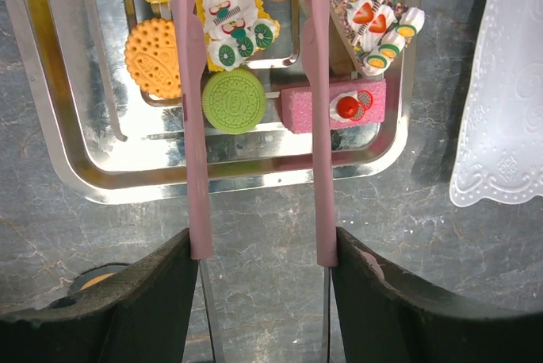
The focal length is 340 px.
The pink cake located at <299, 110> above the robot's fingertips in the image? Yep
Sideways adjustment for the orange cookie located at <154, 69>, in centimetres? 7.0 cm left
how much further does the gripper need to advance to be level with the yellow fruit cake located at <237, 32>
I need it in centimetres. 11.6 cm
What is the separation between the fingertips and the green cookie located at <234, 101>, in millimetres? 120 mm
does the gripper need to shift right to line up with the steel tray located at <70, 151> Nope
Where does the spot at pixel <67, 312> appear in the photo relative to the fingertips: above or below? Below
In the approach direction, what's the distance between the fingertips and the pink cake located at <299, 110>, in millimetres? 100 mm
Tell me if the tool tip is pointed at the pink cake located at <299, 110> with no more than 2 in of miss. Yep
